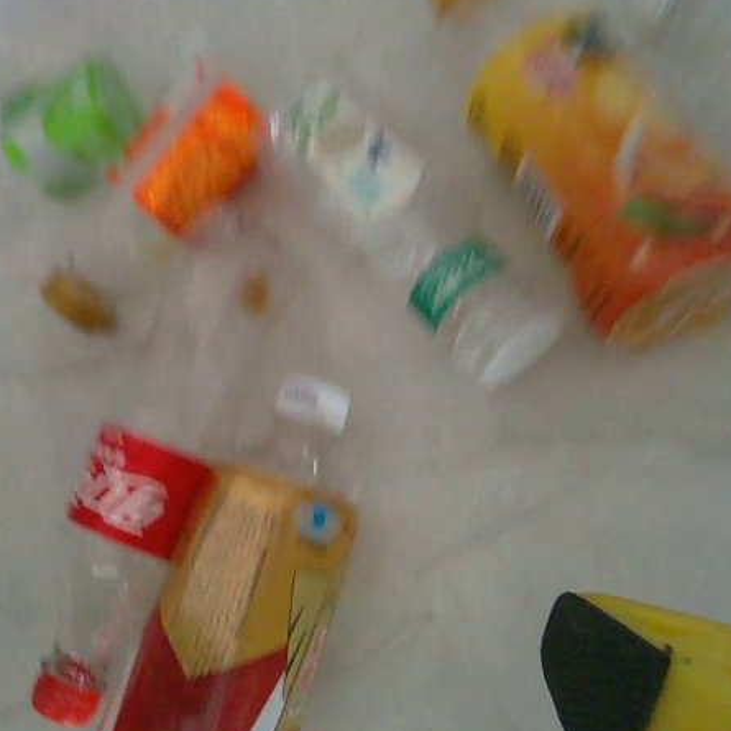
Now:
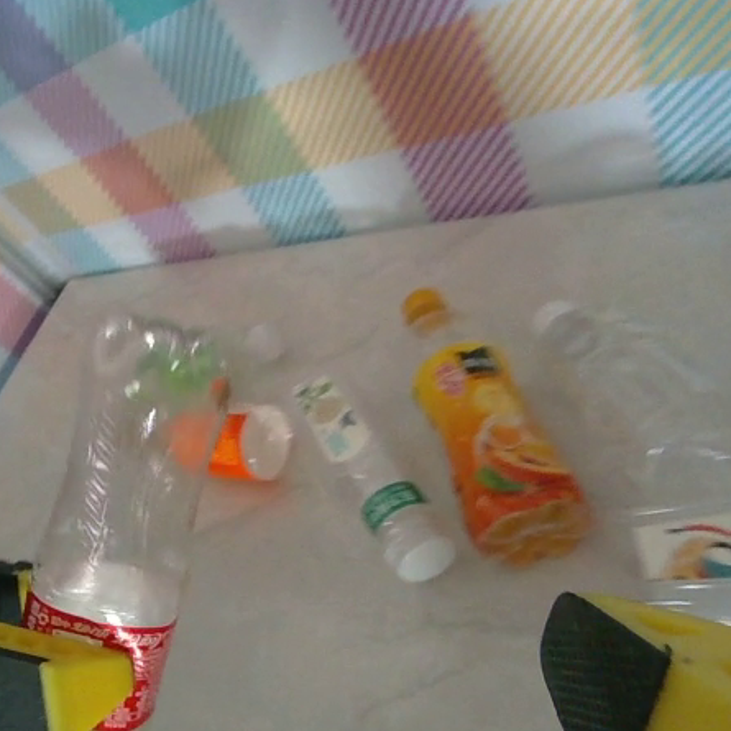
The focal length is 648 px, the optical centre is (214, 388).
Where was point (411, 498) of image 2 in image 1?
[489, 265]
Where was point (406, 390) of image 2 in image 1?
[424, 116]
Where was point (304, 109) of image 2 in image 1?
out of view
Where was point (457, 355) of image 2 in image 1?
[563, 29]
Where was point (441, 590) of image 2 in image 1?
[517, 392]
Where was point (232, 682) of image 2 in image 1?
hidden
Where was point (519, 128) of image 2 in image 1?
out of view
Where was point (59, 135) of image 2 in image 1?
out of view
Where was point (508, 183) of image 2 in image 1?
out of view
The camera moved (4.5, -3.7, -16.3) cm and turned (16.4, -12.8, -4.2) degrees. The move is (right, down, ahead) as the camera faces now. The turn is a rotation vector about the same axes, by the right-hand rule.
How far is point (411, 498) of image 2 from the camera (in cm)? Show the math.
Match in image 1: (489, 265)
Lens distortion: small
With the camera's turn undone = (489, 265) rotated by (-16.4, 12.8, 4.2) degrees = (681, 478)
Parallax in x = 681 - 411 = 270 px
Pixels from centre = 681 - 214 = 467 px
Depth = (focal length · move right - pixels from centre · move ahead) / parallax = (648 · 4.5 - 467 · (-16.3)) / 270 = (2916 - (-7612.1)) / 270 = 10528.1 / 270 = 39.0 cm
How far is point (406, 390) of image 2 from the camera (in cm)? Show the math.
Match in image 1: (424, 116)
Lens distortion: small
With the camera's turn undone = (424, 116) rotated by (-16.4, 12.8, 4.2) degrees = (591, 321)
Parallax in x = 591 - 406 = 185 px
Pixels from centre = 591 - 214 = 377 px
Depth = (focal length · move right - pixels from centre · move ahead) / parallax = (648 · 4.5 - 377 · (-16.3)) / 185 = (2916 - (-6145.1)) / 185 = 9061.1 / 185 = 49.0 cm
